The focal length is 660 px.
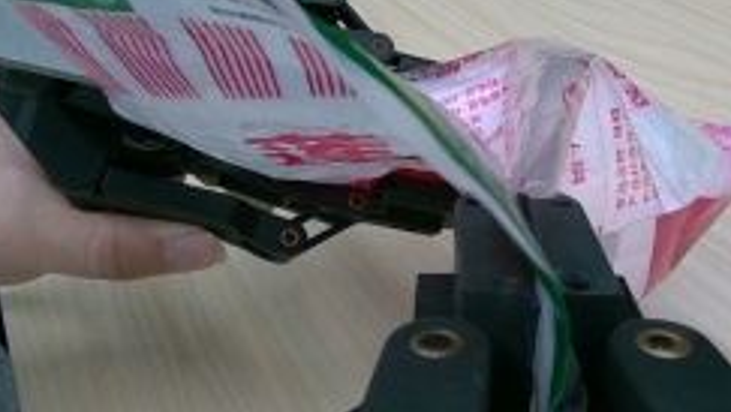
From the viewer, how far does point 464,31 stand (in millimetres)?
412

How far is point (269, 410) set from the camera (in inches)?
10.58

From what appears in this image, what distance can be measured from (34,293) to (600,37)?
33.6 centimetres

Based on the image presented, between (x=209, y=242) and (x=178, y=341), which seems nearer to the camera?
(x=209, y=242)

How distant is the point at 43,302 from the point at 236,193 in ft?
0.664

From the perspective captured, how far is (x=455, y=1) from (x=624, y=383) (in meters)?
0.409

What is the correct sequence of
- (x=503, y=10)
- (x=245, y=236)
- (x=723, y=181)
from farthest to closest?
(x=503, y=10) > (x=245, y=236) > (x=723, y=181)

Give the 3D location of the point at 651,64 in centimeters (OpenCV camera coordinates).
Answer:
(15.8, -7.8, 34.3)

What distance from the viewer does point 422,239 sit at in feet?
1.000

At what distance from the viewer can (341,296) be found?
0.975 ft

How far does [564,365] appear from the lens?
0.074 meters

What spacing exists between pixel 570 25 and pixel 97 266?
30.4 centimetres

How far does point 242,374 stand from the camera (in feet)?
0.934

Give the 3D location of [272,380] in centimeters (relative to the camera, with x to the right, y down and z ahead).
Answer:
(-3.7, 7.2, 27.8)

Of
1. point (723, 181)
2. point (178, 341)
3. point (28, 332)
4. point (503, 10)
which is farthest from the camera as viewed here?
point (503, 10)

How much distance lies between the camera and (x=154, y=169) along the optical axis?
0.601ft

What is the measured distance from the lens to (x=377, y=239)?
12.35 inches

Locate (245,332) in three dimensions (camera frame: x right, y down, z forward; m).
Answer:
(-0.052, 0.056, 0.300)

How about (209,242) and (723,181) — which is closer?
(723,181)

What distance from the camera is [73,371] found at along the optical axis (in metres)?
0.313

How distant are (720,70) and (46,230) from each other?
1.032ft

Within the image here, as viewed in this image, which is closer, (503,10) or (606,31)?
(606,31)

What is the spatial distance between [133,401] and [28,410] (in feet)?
0.164
